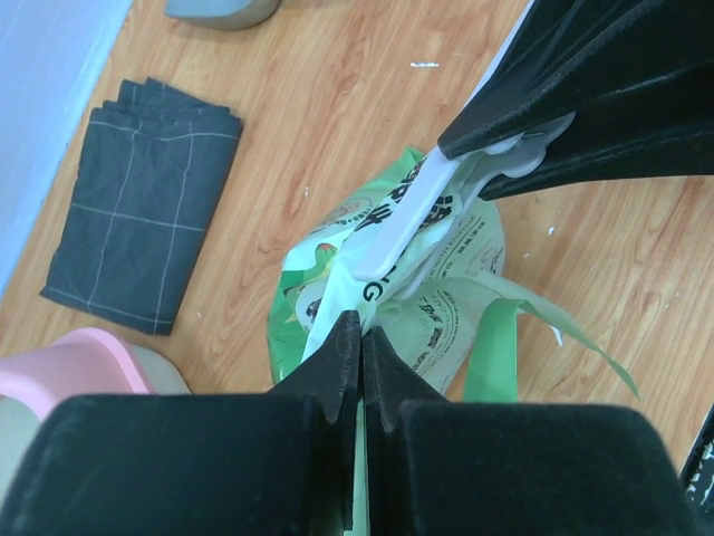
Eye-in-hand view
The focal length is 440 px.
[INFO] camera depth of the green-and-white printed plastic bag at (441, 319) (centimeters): 19.5
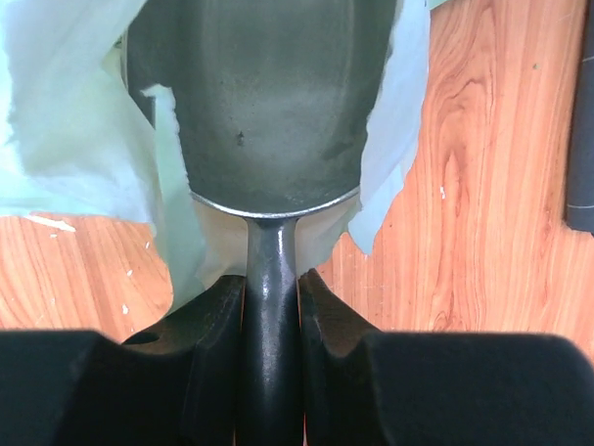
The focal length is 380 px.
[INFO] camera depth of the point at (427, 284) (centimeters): 28.0
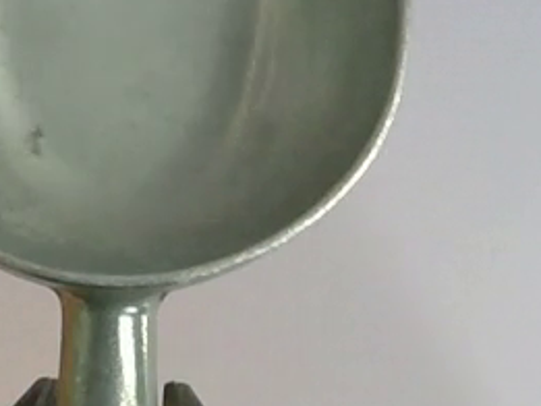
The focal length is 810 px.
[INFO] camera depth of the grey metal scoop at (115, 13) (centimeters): 14.4
